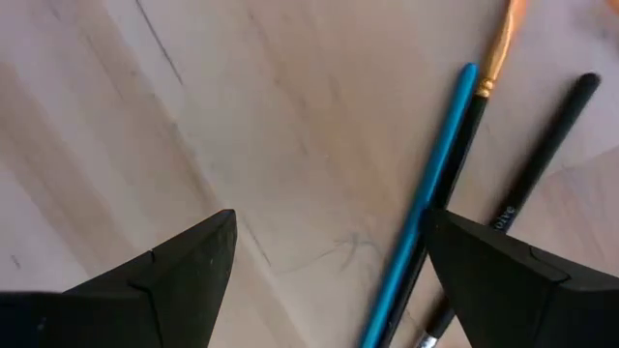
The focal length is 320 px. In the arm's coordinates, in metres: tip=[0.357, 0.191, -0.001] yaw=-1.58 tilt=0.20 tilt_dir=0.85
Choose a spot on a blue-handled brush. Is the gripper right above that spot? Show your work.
Blue-handled brush: at (424, 204)
Going straight down, the gripper lands at: (339, 215)
Gap right in the picture ≈ 0.030 m
Gap up in the picture ≈ 0.006 m
Picture right, in the arm's axes = (cos(yaw), sin(yaw)) = (cos(-1.58), sin(-1.58)) = (-0.009, -1.000)
Picture up, in the arm's axes = (-sin(yaw), cos(yaw)) = (1.000, -0.009)
Move = gap right × picture right + gap up × picture up = 0.030 × (-0.009, -1.000) + 0.006 × (1.000, -0.009) = (0.006, -0.030) m
Goal = tip + move = (0.357, 0.191) + (0.006, -0.030) = (0.363, 0.161) m
Length of the move = √(0.006² + (-0.030)²) = 0.031 m
Lined up (within 0.02 m)? 0.031 ≥ 0.02, so no
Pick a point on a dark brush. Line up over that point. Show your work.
Dark brush: at (542, 145)
Going straight down, the gripper lands at: (339, 215)
Gap right in the picture ≈ 0.067 m
Gap up in the picture ≈ 0.028 m
Picture right, in the arm's axes = (cos(yaw), sin(yaw)) = (cos(-1.58), sin(-1.58)) = (-0.009, -1.000)
Picture up, in the arm's axes = (-sin(yaw), cos(yaw)) = (1.000, -0.009)
Move = gap right × picture right + gap up × picture up = 0.067 × (-0.009, -1.000) + 0.028 × (1.000, -0.009) = (0.027, -0.067) m
Goal = tip + move = (0.357, 0.191) + (0.027, -0.067) = (0.384, 0.124) m
Length of the move = √(0.027² + (-0.067)²) = 0.072 m
Lined up already (within 0.02 m)? 0.072 ≥ 0.02, so no
